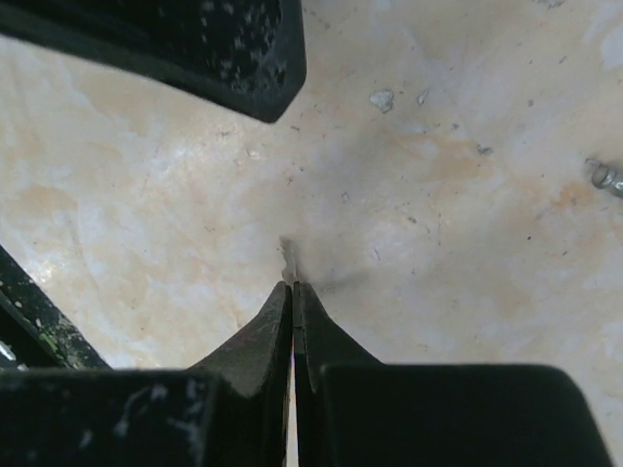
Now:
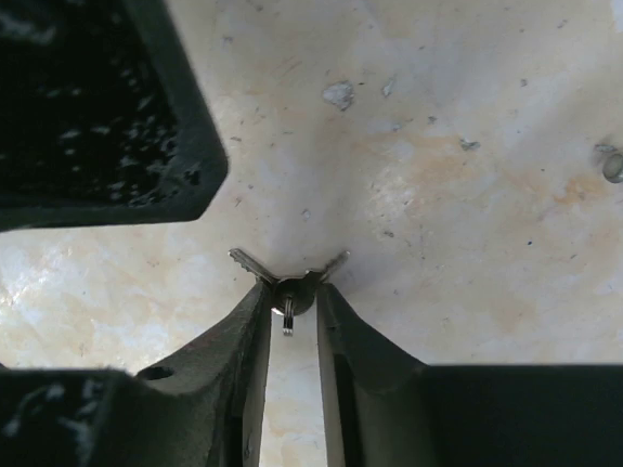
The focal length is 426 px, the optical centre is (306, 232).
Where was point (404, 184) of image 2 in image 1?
[428, 178]
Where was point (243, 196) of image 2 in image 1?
[294, 177]
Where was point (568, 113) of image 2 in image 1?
[564, 130]
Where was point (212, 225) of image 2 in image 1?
[266, 199]
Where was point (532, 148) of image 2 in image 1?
[535, 157]
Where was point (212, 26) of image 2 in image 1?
hidden
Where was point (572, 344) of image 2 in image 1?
[562, 333]
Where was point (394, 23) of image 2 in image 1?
[431, 47]
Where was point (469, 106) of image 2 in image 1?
[486, 118]
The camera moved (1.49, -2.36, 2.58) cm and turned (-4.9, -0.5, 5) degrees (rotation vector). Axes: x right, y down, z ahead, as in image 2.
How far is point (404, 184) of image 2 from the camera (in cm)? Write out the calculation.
In image 1: (428, 178)
Lens distortion: small
Without the rotation = (428, 178) rotated by (4.9, 0.5, -5) degrees = (427, 129)
Disparity in y = 129 - 184 = -55 px
Pixels from centre = 129 - 232 = -103 px
Depth = (focal length * move down - pixels from centre * move ahead) / disparity = (426 * (-2.36) - (-103) * 2.58) / (-55) = (-1005.36 - (-265.74)) / (-55) = -739.62 / (-55) = 13.4 cm
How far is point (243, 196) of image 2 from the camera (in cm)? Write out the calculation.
In image 1: (294, 177)
Lens distortion: small
Without the rotation = (294, 177) rotated by (4.9, 0.5, -5) degrees = (291, 141)
Disparity in y = 141 - 196 = -55 px
Pixels from centre = 141 - 232 = -91 px
Depth = (focal length * move down - pixels from centre * move ahead) / disparity = (426 * (-2.36) - (-91) * 2.58) / (-55) = (-1005.36 - (-234.78)) / (-55) = -770.58 / (-55) = 14.0 cm
